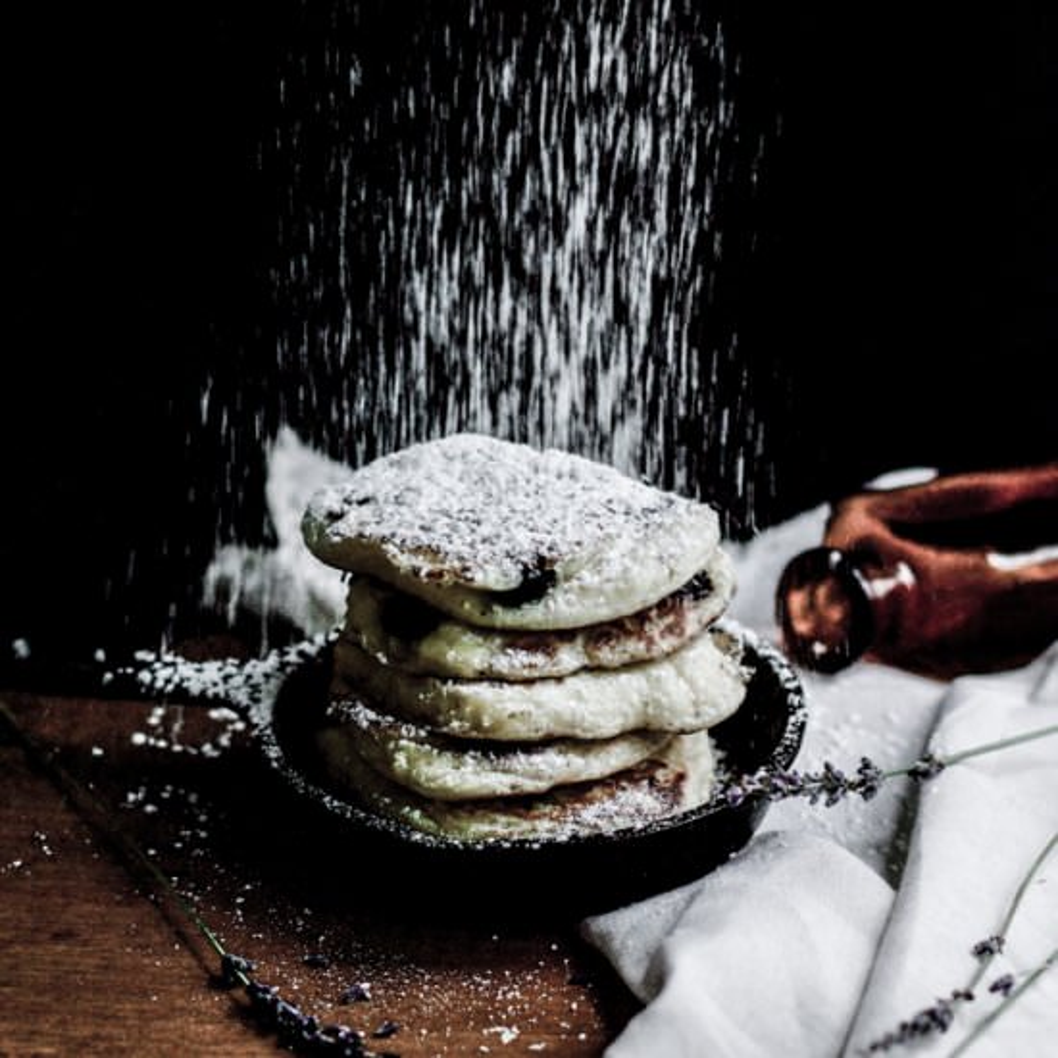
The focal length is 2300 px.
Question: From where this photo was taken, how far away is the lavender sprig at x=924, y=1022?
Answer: The lavender sprig at x=924, y=1022 is at a depth of 0.494 metres.

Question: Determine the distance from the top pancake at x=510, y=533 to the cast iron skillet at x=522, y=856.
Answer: The distance separating the top pancake at x=510, y=533 and the cast iron skillet at x=522, y=856 is roughly 0.078 metres.

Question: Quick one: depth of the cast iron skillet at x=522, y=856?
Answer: The cast iron skillet at x=522, y=856 lies at roughly 0.530 metres from the camera.

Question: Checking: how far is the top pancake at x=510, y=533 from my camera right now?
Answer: The scene depth at the top pancake at x=510, y=533 is 0.554 metres.

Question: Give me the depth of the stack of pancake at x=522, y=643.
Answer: Looking through the camera, the stack of pancake at x=522, y=643 is about 0.547 metres away.

